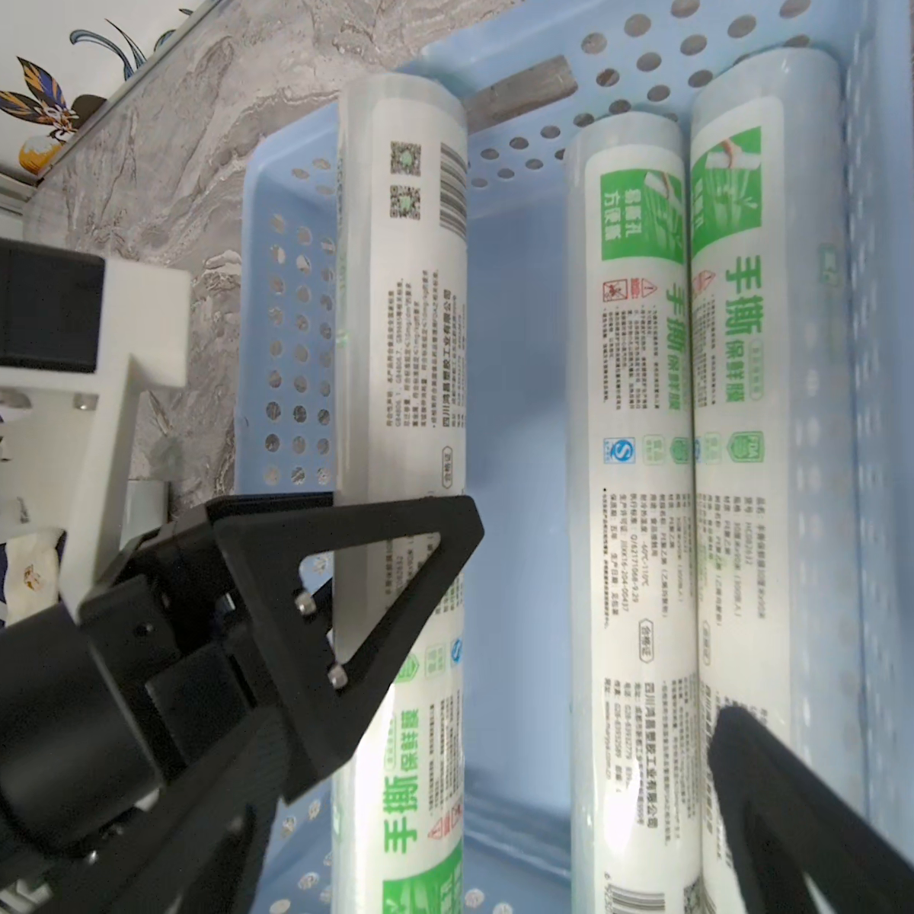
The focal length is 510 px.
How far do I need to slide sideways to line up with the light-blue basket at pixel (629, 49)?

0.042 m right

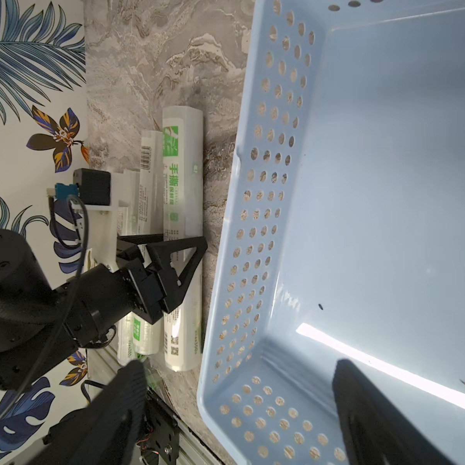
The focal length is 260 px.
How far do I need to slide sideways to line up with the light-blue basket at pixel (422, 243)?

0.126 m right

